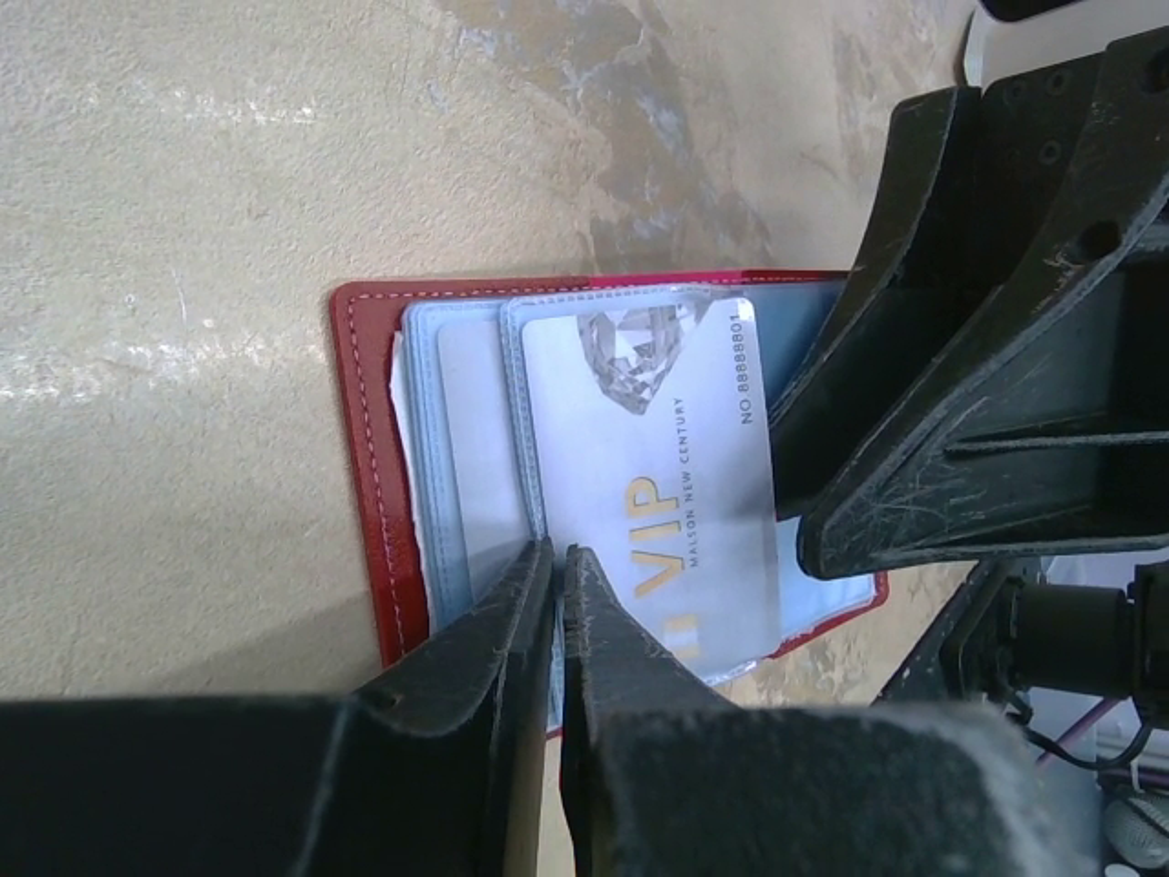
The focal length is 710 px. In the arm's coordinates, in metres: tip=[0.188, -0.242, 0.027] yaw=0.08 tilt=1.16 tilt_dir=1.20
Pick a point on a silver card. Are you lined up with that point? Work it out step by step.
Silver card: pixel (649, 475)
Where the gripper would land if lowered vertically: (502, 559)
Gap right in the image ≈ 0.016 m
Gap up in the image ≈ 0.018 m
Image right, in the arm's axes = (cos(yaw), sin(yaw)) = (cos(0.08), sin(0.08)) = (0.997, 0.080)
Image up, in the arm's axes = (-sin(yaw), cos(yaw)) = (-0.080, 0.997)
Move = gap right × image right + gap up × image up = 0.016 × (0.997, 0.080) + 0.018 × (-0.080, 0.997) = (0.015, 0.019) m
New position = tip + move = (0.188, -0.242) + (0.015, 0.019) = (0.203, -0.223) m
Distance to move = √(0.015² + 0.019²) = 0.024 m
Lined up (within 0.02 m)? 0.024 ≥ 0.02, so no
